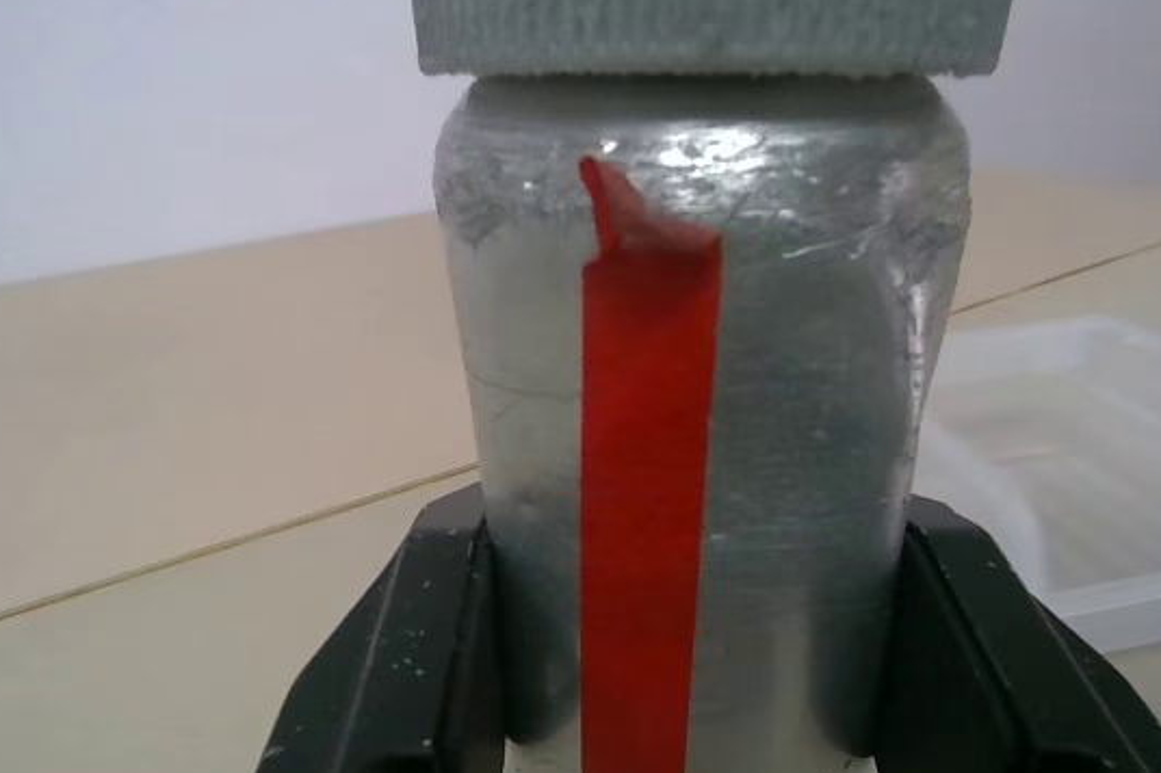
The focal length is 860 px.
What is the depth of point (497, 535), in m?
0.077
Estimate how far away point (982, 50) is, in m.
0.061
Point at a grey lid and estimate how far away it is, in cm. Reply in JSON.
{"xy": [863, 7], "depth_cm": 5.6}
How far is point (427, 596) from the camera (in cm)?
7.1
